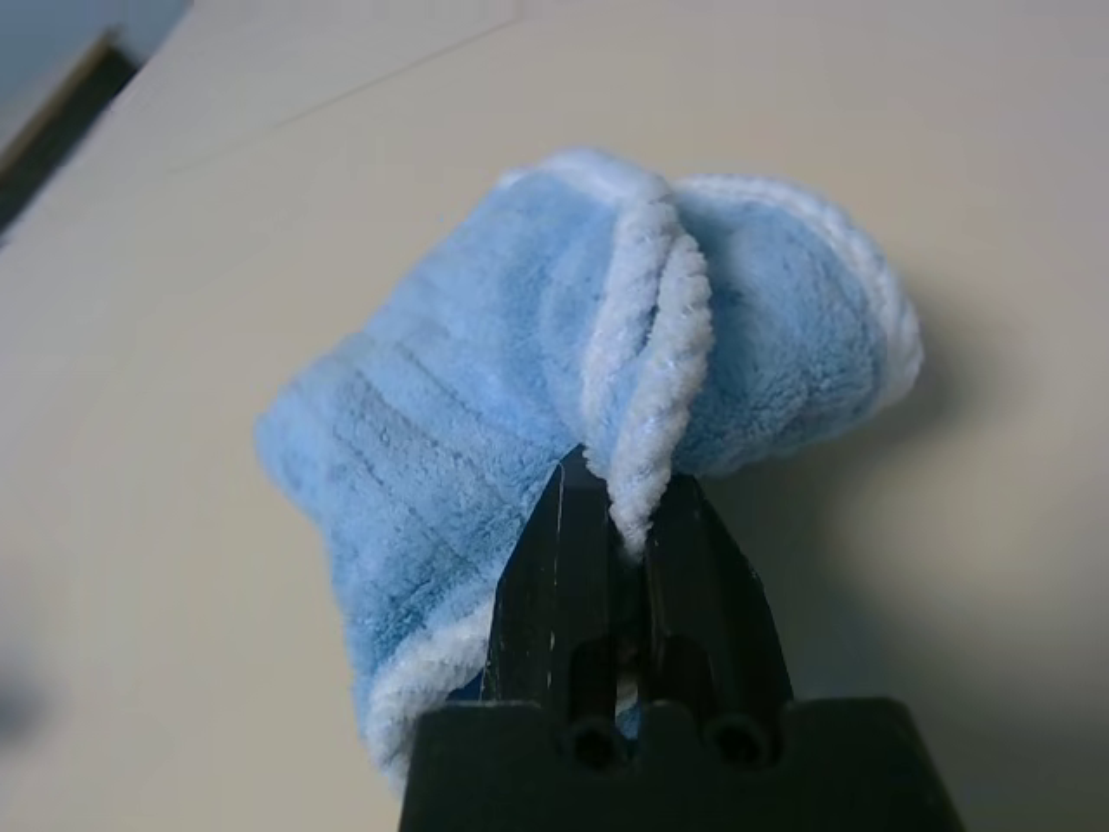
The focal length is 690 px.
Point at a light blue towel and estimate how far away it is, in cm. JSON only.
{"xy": [706, 325], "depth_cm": 10.4}
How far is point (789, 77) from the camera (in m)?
0.227
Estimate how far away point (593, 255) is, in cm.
12.6
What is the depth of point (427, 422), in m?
0.134
